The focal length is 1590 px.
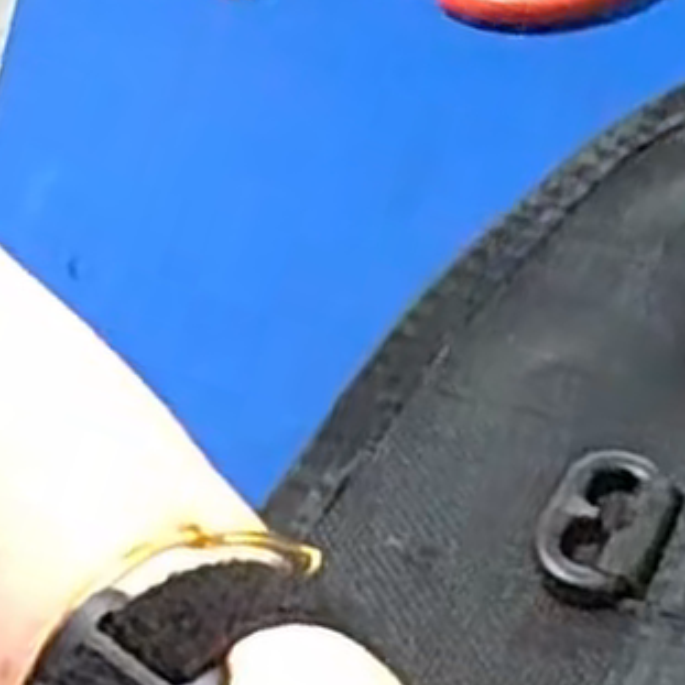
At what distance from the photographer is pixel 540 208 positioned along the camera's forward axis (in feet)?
1.46

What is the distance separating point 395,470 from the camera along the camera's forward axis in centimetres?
38.5

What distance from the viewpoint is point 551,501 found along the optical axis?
0.37 m

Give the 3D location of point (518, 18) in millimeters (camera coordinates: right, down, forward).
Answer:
(59, -108, 520)

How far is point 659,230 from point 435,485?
4.20 inches

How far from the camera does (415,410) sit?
0.40m

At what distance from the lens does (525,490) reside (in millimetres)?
373

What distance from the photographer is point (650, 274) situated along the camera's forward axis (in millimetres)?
421

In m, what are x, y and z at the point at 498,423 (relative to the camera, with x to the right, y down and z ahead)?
(0.038, 0.020, 0.391)

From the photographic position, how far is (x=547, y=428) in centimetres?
38.9

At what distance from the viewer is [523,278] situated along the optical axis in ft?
1.41

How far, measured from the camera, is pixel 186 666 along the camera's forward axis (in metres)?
0.26

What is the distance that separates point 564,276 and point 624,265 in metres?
0.02

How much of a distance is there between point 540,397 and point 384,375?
40 millimetres

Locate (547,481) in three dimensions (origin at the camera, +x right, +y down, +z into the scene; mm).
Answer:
(48, 32, 372)
